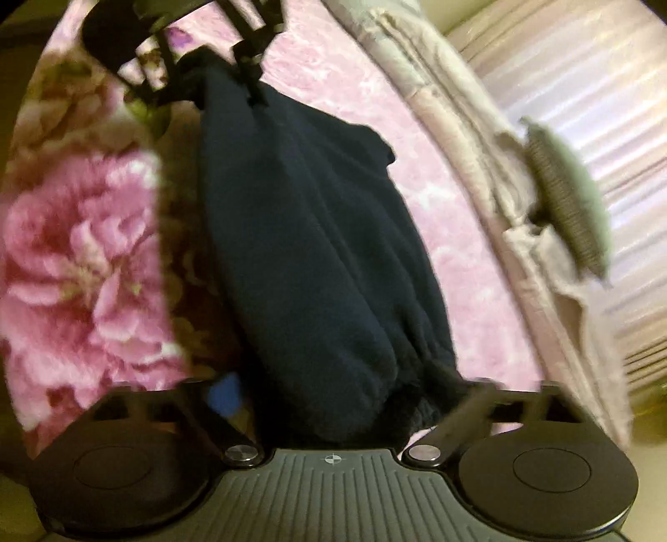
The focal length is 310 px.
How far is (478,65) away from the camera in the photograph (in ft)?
4.781

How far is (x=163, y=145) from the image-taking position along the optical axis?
0.558 ft

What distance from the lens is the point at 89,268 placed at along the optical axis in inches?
4.73

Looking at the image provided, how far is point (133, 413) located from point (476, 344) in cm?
38.6

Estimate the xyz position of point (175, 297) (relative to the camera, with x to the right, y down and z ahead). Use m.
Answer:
(-0.076, 0.004, 0.146)

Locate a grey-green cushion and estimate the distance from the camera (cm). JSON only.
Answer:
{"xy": [567, 196], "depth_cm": 51.4}

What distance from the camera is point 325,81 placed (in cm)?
43.6

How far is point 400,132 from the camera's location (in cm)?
53.6

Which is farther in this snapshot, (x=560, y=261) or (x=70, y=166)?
(x=560, y=261)

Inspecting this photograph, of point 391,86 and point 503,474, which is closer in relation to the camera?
point 503,474

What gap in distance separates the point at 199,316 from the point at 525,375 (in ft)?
1.868

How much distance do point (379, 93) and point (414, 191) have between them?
0.315 metres

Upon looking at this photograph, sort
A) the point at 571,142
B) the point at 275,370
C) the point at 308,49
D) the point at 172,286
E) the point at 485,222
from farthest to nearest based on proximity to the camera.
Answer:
the point at 571,142 > the point at 485,222 > the point at 308,49 > the point at 172,286 > the point at 275,370

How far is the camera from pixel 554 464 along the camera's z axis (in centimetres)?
4.3

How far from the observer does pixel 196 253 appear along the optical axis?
0.535 feet

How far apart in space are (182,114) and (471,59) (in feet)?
7.156

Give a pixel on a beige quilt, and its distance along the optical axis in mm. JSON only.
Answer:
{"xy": [455, 125], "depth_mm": 611}

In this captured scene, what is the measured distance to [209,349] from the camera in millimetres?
149

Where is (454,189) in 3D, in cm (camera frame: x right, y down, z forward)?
(27.5, -20.8, 59.2)
